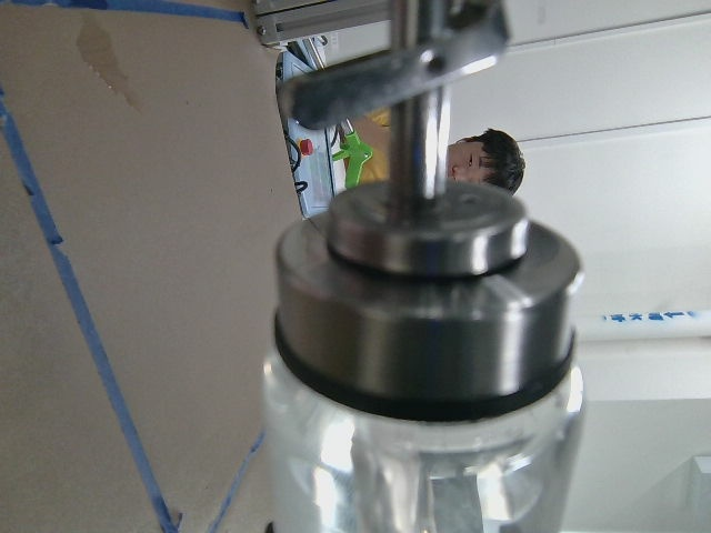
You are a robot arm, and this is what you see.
I want to know how far the point at <27, 366> is from the camera. (in metres) Answer in JSON.
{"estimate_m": 0.261}

Which of these two is further from the camera: the point at <54, 123>, the point at <202, 408>? Answer in JSON.
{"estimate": "point at <202, 408>"}

Tell me how much more distant the point at <96, 358> is than the point at <20, 174>. (in metres) Answer in JSON.
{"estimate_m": 0.042}

Depth to the point at <176, 228>, please. (in metres) Answer in JSON.
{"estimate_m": 0.400}

I'm checking: the point at <232, 128> further than 0.34 m from the camera? Answer in JSON.
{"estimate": true}

